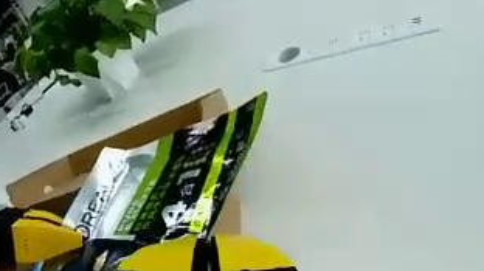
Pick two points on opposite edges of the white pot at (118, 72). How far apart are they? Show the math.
Real size ≈ 13.7 cm
Edges: (93, 93), (129, 52)
Size in the image = √((129 - 93)² + (93 - 52)²) = 55 px
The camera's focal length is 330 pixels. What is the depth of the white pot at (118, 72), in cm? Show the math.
Distance from the camera = focal length · real size / size in the image = 330 · 13.7 / 55 = 82.2 cm
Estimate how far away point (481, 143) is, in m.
0.21
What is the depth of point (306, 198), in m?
0.29
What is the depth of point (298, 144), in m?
0.35
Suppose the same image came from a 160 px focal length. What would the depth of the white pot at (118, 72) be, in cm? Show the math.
Distance from the camera = focal length · real size / size in the image = 160 · 13.7 / 55 = 39.9 cm
